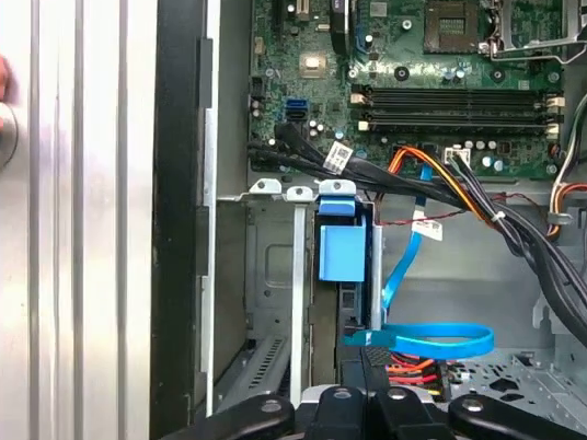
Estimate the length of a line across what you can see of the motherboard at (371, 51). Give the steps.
Real span: about 23.0 cm
Opposite edges: (253, 49), (556, 56)
Span in the image = sqrt((556 - 253)^2 + (56 - 49)^2) = 303 px
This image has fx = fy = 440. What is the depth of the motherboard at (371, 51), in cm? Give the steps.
Distance from the camera = focal length * real span / span in the image = 440 * 23.0 / 303 = 33.4 cm
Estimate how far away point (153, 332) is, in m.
0.19
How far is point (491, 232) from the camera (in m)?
0.36
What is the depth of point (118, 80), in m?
0.37
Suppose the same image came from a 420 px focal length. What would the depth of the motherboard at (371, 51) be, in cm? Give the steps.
Distance from the camera = focal length * real span / span in the image = 420 * 23.0 / 303 = 31.9 cm
